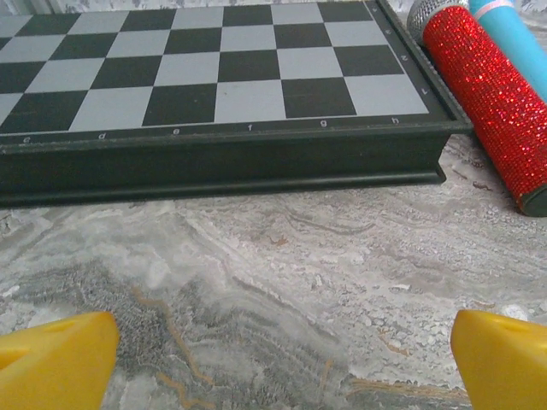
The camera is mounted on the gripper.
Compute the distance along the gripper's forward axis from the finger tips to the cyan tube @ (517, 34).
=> about 228 mm
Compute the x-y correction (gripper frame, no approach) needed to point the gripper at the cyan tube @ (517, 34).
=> 186 mm to the right, 81 mm up
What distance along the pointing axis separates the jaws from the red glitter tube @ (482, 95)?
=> about 162 mm
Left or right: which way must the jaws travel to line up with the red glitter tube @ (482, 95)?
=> right
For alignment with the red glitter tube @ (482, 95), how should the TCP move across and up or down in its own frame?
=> 132 mm to the right, 43 mm up
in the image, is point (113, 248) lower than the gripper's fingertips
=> no
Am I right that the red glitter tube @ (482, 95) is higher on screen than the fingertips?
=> yes
